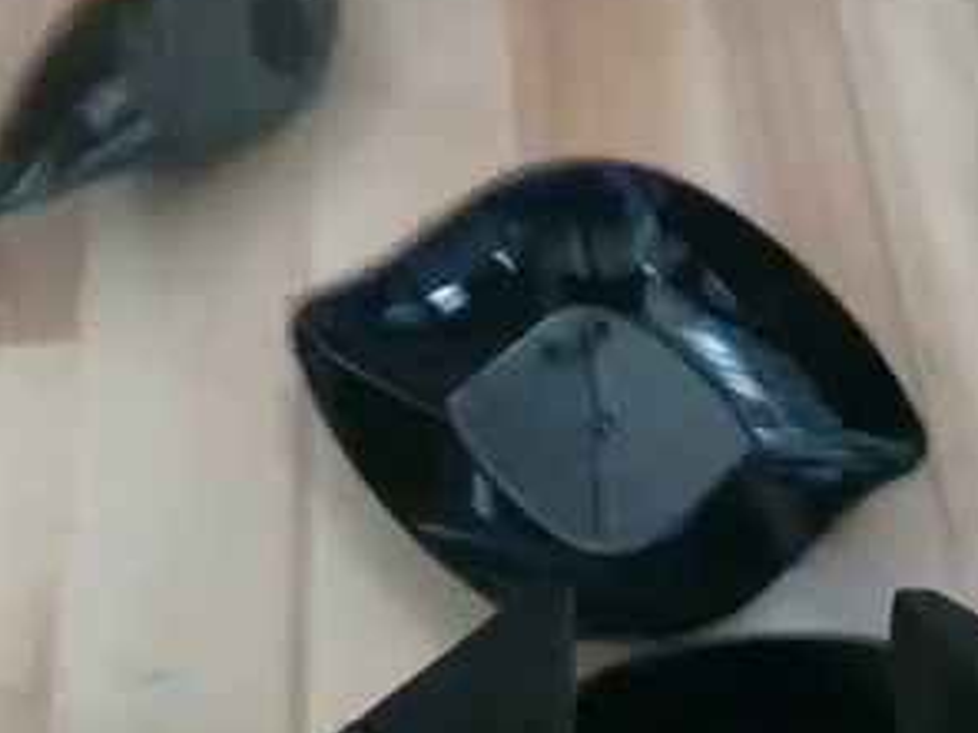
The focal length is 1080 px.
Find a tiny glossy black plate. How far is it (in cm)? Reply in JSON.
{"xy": [611, 396], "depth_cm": 18.9}
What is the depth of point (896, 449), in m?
0.189
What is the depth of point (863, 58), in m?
0.248
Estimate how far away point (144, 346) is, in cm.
20.9
